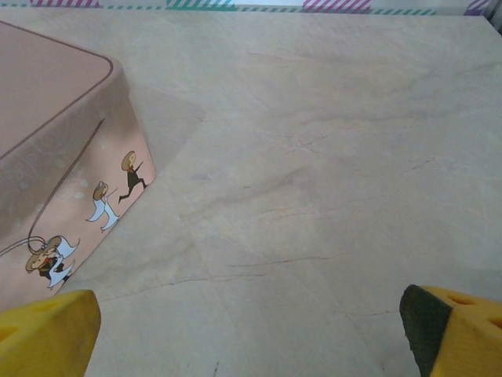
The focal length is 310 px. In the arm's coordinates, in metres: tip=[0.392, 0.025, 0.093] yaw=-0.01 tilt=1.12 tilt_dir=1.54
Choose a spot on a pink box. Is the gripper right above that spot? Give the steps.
Pink box: pixel (75, 162)
Spot straight below the gripper: (247, 354)
Gap right in the image ≈ -0.083 m
Gap up in the image ≈ 0.070 m
Image right, in the arm's axes = (cos(yaw), sin(yaw)) = (cos(-0.01), sin(-0.01)) = (1.000, -0.010)
Image up, in the arm's axes = (-sin(yaw), cos(yaw)) = (0.010, 1.000)
Move = gap right × image right + gap up × image up = -0.083 × (1.000, -0.010) + 0.070 × (0.010, 1.000) = (-0.082, 0.071) m
Goal = tip + move = (0.392, 0.025) + (-0.082, 0.071) = (0.310, 0.096) m
Distance to move = √((-0.082)² + 0.071²) = 0.108 m
Lined up (within 0.02 m)? 0.108 ≥ 0.02, so no
